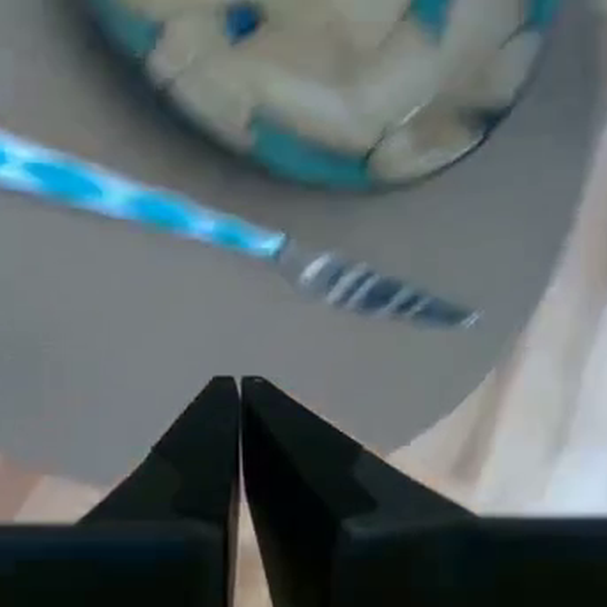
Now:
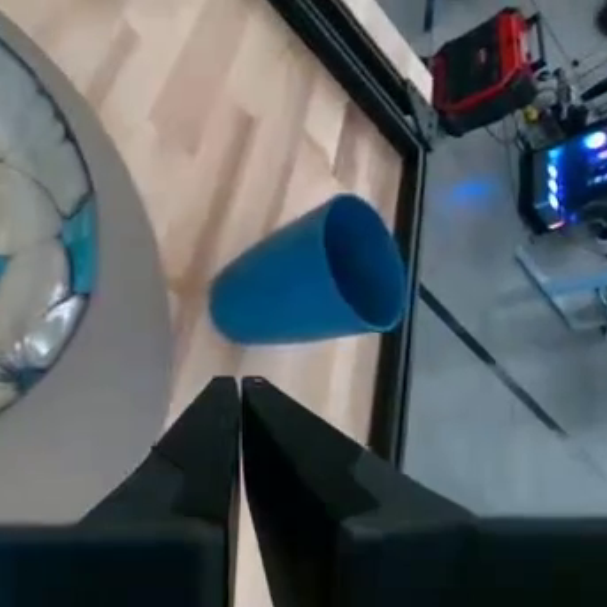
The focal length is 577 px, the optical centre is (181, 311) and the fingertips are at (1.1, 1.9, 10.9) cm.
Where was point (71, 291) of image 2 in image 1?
[523, 23]
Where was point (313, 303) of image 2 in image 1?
out of view
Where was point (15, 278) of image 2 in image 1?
[466, 6]
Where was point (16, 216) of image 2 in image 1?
out of view
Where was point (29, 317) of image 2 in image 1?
[479, 56]
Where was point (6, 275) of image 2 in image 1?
[457, 2]
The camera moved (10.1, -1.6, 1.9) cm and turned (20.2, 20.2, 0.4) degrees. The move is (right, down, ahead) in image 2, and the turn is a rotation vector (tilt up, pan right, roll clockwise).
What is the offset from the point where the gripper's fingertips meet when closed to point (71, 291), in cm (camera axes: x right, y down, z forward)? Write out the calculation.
Match in image 1: (523, 23)
Lens distortion: small
Without the rotation = (523, 23) rotated by (-20.2, -20.2, -0.4) degrees = (267, 266)
Shift in x = 267 − 71 = 196 px
Pixels from centre = 267 − 181 = 86 px
Depth = (focal length × move right − pixels from centre × move ahead) / shift = (577 × 10.1 − 86 × 1.9) / 196 = (5827.7 − 163.4) / 196 = 5664.3 / 196 = 28.9 cm
Right of the camera = (x − centre x) × depth / focal length = (71 − 181) × 28.9 / 577 = -5.5 cm
Down from the camera = (y − centre y) × depth / focal length = (291 − 311) × 28.9 / 577 = -1.0 cm
From the fingertips = (right, down, depth) − fingertips = (-5.5, -1.0, 28.9) − (1.1, 1.9, 10.9) = (-6.6, -2.9, 18.0) cm
Is that point where the fingertips would close? no
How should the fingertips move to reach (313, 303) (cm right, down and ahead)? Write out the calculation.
Match in image 1: out of view, so can't triangulate
Estimated depth ≈ 31.4 cm
Right of the camera = (x − centre x) × depth / focal length = (313 − 181) × 31.4 / 577 = 7.2 cm
Down from the camera = (y − centre y) × depth / focal length = (303 − 311) × 31.4 / 577 = -0.4 cm
From the fingertips = (right, down, depth) − fingertips = (7.2, -0.4, 31.4) − (1.1, 1.9, 10.9) = (6.1, -2.3, 20.5) cm
Is that point where the fingertips would close? no
